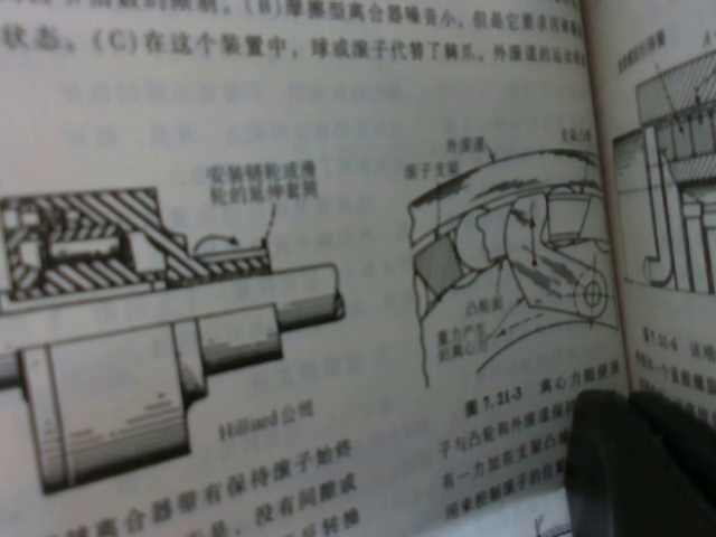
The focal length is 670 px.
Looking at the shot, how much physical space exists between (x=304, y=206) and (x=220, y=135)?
0.061 ft

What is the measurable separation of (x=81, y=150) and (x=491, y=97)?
0.078 metres

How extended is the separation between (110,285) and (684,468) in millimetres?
87

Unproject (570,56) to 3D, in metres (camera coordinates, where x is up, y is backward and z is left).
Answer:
(0.047, -0.144, -0.046)

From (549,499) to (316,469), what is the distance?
0.180 ft

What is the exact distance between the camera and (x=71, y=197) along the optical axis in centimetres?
10.8

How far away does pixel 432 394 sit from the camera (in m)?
0.131

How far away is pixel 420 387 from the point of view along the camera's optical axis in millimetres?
129

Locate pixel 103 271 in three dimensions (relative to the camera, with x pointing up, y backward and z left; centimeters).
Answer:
(0.1, -10.8, 4.0)

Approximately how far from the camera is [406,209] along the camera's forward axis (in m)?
0.128

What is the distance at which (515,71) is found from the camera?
0.453 feet

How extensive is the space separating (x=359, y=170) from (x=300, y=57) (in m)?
0.022

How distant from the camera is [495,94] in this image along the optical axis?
0.447ft

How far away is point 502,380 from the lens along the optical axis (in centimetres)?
13.7

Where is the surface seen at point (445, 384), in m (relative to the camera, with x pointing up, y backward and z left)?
(-0.021, -0.132, -0.018)

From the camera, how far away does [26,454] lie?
0.105m

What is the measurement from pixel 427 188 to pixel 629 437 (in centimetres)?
5.8

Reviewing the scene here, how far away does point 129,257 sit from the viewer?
11.0 centimetres
